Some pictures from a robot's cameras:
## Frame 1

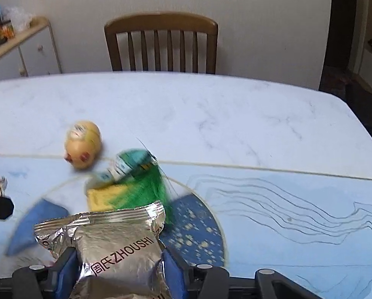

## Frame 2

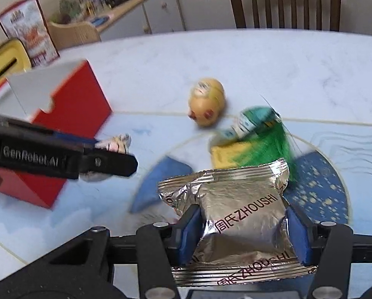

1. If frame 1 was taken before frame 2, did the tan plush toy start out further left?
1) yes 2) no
1)
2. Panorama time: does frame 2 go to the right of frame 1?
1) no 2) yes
1)
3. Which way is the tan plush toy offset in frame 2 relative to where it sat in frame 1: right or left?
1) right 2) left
1)
